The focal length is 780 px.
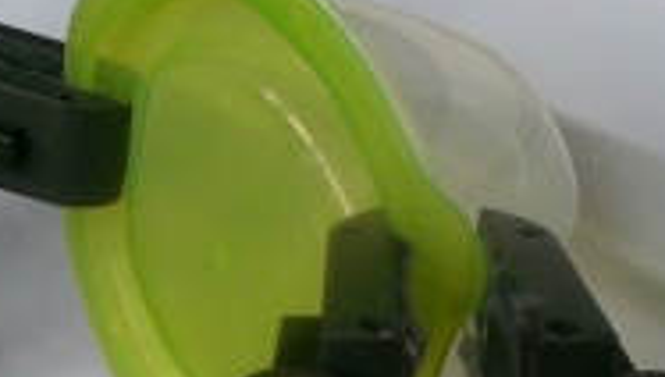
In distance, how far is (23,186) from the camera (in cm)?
15.4

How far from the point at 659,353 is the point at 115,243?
117 millimetres

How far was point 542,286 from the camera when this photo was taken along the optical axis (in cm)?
8.5

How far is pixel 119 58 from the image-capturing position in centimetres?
15.1

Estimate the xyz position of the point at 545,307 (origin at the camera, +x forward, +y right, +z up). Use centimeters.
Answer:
(8.0, 2.2, -1.3)

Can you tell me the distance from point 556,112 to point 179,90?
105 mm

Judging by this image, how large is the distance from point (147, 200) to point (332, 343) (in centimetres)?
8.8

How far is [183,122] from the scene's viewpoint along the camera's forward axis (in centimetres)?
14.3

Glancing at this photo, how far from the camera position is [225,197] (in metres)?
0.139

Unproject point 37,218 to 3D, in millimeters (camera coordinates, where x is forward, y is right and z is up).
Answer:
(273, -103, -11)

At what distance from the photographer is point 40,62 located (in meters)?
0.166

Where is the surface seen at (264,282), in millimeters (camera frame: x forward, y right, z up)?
(134, -12, -16)

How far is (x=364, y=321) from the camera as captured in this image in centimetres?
7.9

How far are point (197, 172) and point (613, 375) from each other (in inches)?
3.53

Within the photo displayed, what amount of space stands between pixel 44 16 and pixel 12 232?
11.3 centimetres

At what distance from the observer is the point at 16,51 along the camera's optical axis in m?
0.169

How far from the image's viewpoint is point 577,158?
0.191 metres
